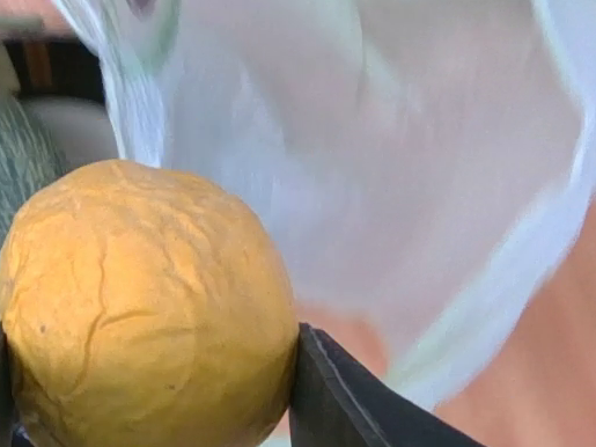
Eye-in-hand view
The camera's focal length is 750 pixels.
A straight line from point column 219, row 431 to the small yellow citrus at pixel column 148, row 320 would be 2.4 centimeters long.
Point column 219, row 431 appears at a camera distance of 12.8 centimeters.
distance from point column 96, row 328 to point column 222, row 232 is roughly 3.0 centimeters
Point column 288, row 360 and point column 24, row 328 sit about 4.8 centimeters from each other.
In camera coordinates, the small yellow citrus at pixel column 148, row 320 has a depth of 12.1 centimeters.
The Euclidean distance from point column 39, row 181 to point column 458, row 17 measures 22.2 centimeters.
From the viewpoint of this photo, point column 24, row 328 is 12.4 centimeters away.
Of the two, point column 288, row 360 and point column 39, row 181, the one nearest the camera is point column 288, row 360.
